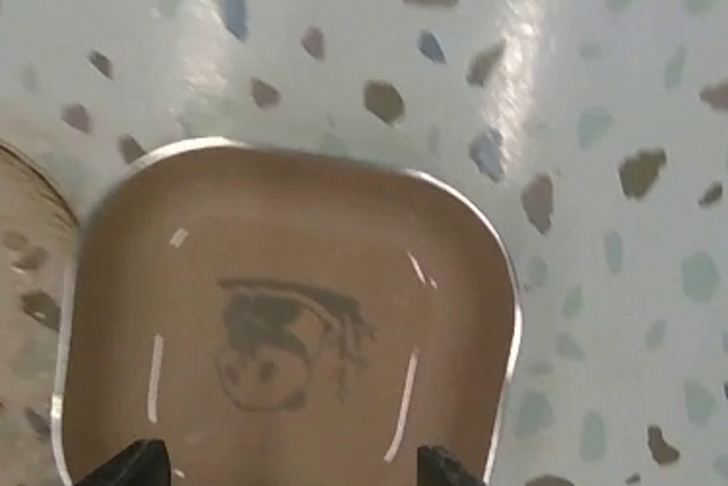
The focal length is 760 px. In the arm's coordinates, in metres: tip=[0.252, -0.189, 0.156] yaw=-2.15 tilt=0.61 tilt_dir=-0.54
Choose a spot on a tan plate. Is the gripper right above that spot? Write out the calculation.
Tan plate: pixel (292, 317)
Where the gripper would land: (316, 319)
Offset right in the picture ≈ -0.009 m
Offset up in the picture ≈ 0.000 m
Picture right, in the arm's axes = (cos(yaw), sin(yaw)) = (cos(-2.15), sin(-2.15)) = (-0.547, -0.837)
Picture up, in the arm's axes = (-sin(yaw), cos(yaw)) = (0.837, -0.547)
Move = offset right × picture right + offset up × picture up = -0.009 × (-0.547, -0.837) + 0.000 × (0.837, -0.547) = (0.005, 0.008) m
New position = tip + move = (0.252, -0.189) + (0.005, 0.008) = (0.257, -0.181) m
Length of the move = √(0.005² + 0.008²) = 0.009 m
Lined up (within 0.02 m)? 0.009 < 0.02, so yes
